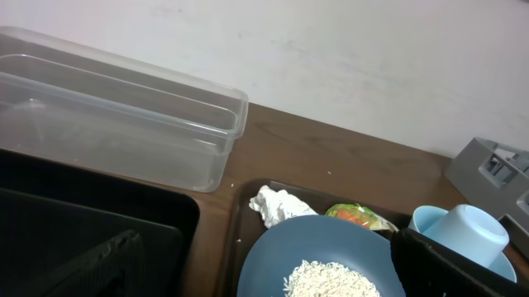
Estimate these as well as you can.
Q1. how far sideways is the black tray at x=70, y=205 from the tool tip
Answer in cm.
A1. left 19.5

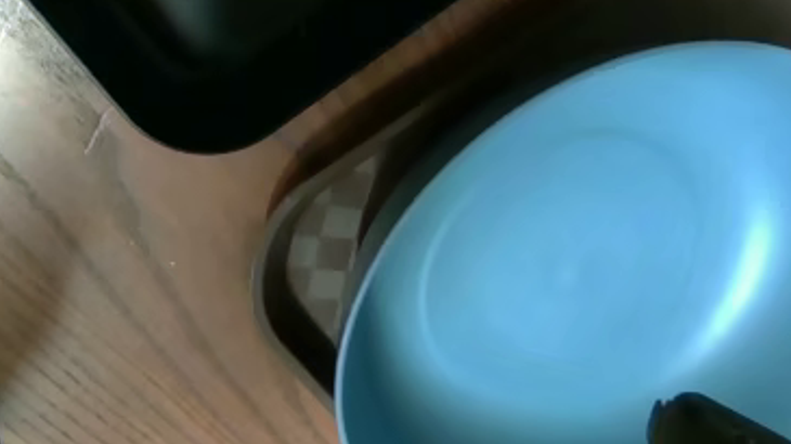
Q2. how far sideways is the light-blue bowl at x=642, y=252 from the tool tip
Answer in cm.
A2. right 12.4

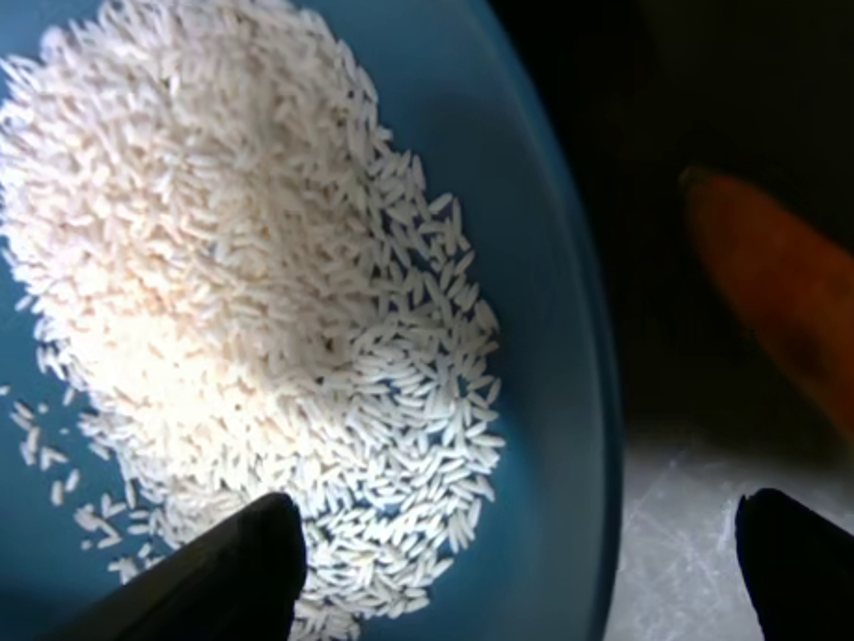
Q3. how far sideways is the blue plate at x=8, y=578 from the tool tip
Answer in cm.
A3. left 13.1

